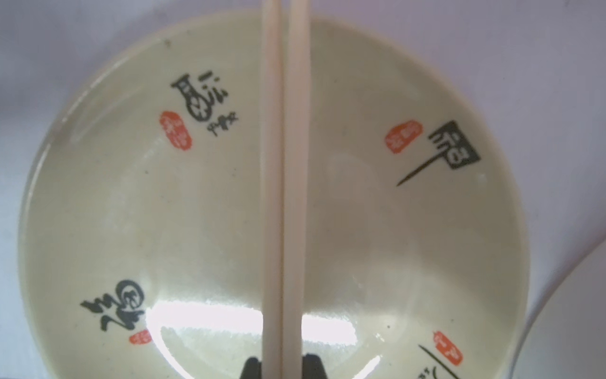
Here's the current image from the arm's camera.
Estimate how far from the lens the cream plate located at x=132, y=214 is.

Around 0.098 m

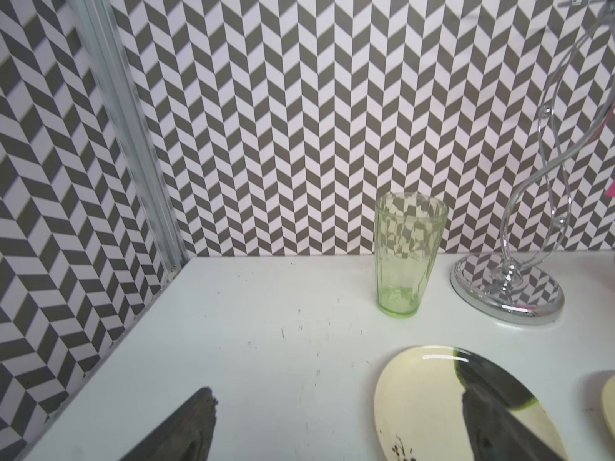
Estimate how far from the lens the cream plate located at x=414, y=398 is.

Around 0.235 m

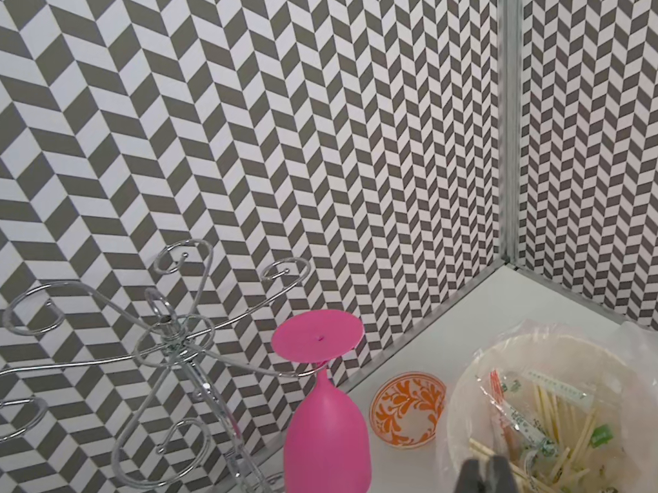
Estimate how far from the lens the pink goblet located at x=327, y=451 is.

Around 0.430 m

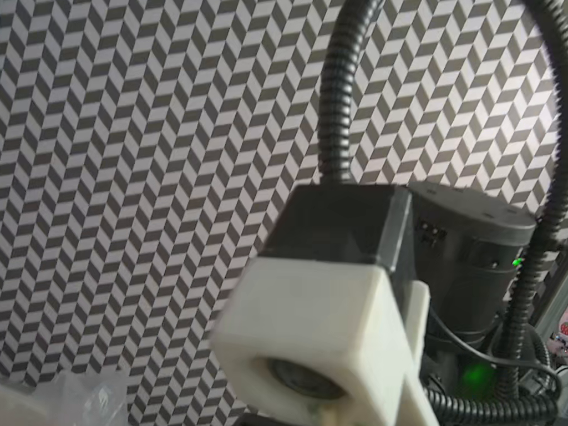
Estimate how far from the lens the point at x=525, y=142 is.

Around 0.573 m

